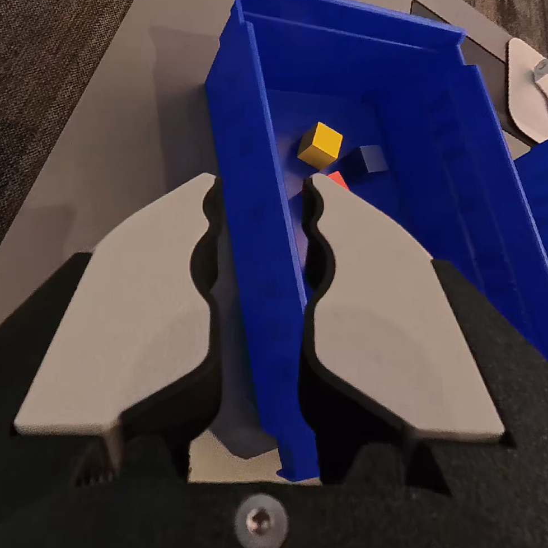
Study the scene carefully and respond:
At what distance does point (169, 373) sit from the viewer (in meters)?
0.073

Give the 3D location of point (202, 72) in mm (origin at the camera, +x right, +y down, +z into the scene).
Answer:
(-58, -166, 346)

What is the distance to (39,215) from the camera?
0.272 metres

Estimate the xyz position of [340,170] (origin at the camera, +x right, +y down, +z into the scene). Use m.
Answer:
(0.059, -0.095, 0.394)

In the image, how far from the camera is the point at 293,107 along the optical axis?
0.382 meters

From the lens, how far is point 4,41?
0.958 meters

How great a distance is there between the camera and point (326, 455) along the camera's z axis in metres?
0.249

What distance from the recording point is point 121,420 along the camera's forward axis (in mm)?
67

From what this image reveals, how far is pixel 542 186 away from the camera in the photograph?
0.423 metres

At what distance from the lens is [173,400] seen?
71 mm

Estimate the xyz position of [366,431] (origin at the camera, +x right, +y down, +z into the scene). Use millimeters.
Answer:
(14, 23, 72)

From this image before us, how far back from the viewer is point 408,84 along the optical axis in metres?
0.401
